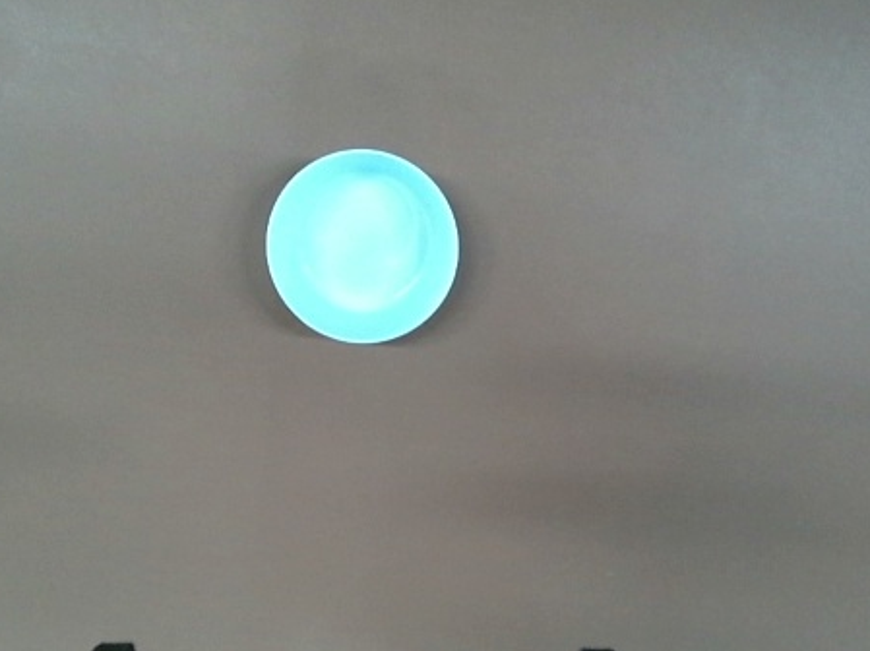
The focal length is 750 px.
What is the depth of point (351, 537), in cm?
56.9
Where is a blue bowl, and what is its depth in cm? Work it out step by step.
Location: (363, 245)
Endpoints: (363, 150), (363, 341)
Size in pixels = 341 - 150 = 191 px
Real size: about 12.1 cm
Distance from the camera = focal length * real size / size in pixels = 750 * 12.1 / 191 = 47.5 cm
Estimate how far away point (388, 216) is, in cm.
50.3
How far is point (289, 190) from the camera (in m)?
0.459
